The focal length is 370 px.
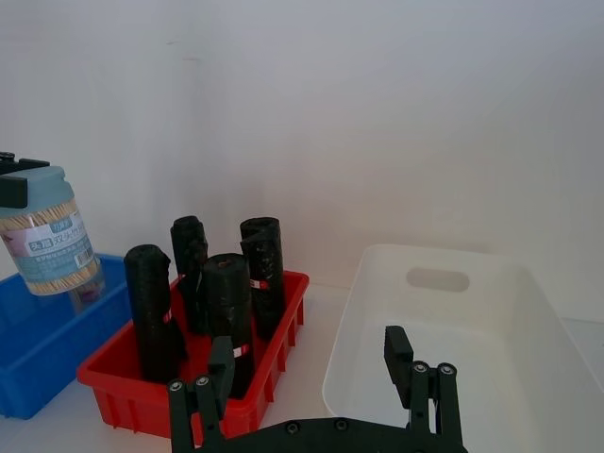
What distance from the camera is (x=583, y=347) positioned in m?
0.471

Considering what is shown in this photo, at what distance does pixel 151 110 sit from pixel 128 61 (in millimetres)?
77

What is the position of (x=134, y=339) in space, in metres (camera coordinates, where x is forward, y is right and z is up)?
(0.411, -0.185, -0.125)

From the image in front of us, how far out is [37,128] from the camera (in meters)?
0.667

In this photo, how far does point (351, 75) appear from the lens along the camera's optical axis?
48.6 cm

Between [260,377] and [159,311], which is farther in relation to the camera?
[159,311]

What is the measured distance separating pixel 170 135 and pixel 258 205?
181mm

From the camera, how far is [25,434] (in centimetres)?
36.5

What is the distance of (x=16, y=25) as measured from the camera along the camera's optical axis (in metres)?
0.598

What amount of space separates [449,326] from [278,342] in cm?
25.1

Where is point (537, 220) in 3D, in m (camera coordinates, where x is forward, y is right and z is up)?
(0.489, 0.314, 0.009)

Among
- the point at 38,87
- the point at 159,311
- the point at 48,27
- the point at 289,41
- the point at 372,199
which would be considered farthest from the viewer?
the point at 38,87

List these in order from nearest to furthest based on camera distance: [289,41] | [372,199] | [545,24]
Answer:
[545,24] < [289,41] < [372,199]

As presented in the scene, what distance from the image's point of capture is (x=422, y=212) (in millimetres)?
531

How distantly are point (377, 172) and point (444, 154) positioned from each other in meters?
0.091

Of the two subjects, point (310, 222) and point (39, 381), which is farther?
point (310, 222)

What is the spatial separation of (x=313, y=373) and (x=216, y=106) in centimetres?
40.0

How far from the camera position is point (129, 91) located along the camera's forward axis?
586 millimetres

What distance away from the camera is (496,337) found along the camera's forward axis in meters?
0.466

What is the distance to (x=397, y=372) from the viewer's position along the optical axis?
0.147 meters

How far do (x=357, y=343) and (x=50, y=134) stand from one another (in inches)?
25.21

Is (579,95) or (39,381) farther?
(579,95)

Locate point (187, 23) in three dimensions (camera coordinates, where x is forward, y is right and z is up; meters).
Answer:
(0.521, -0.159, 0.288)
